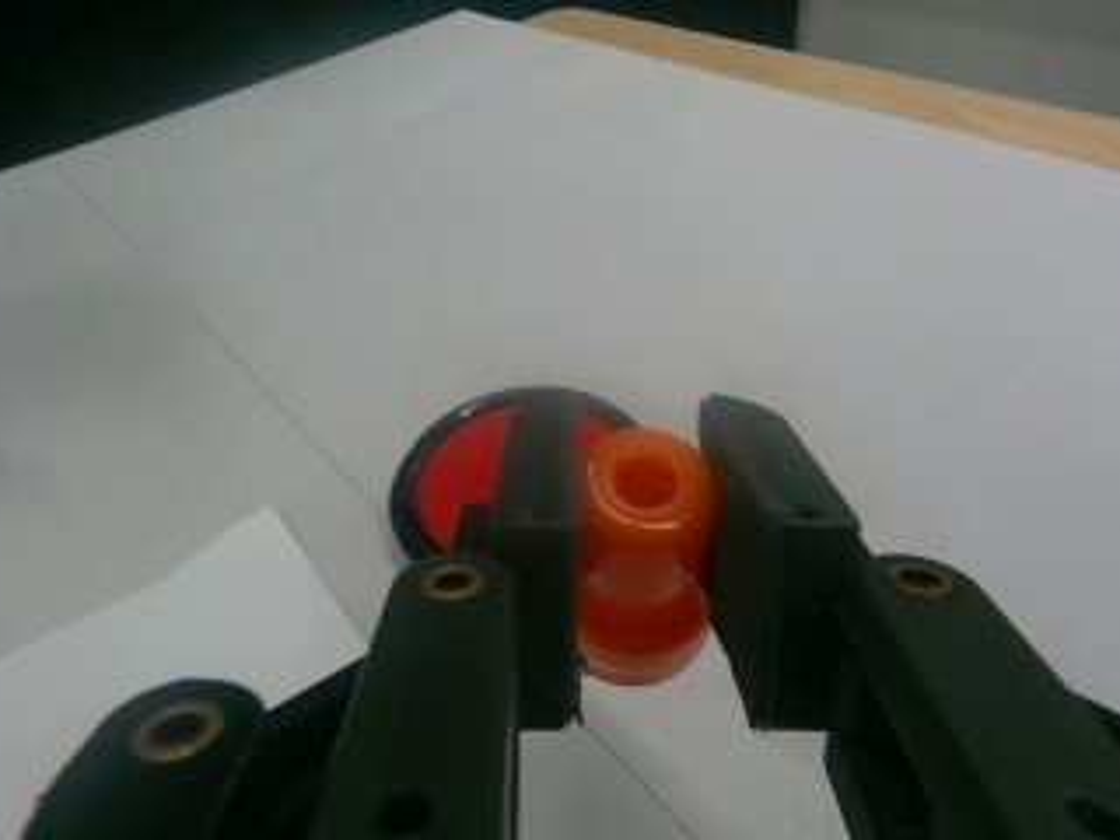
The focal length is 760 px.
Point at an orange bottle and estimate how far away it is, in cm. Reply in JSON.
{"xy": [649, 477], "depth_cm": 9.7}
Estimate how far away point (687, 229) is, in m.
0.300
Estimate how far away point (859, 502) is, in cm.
19.2
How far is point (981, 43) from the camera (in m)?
1.392
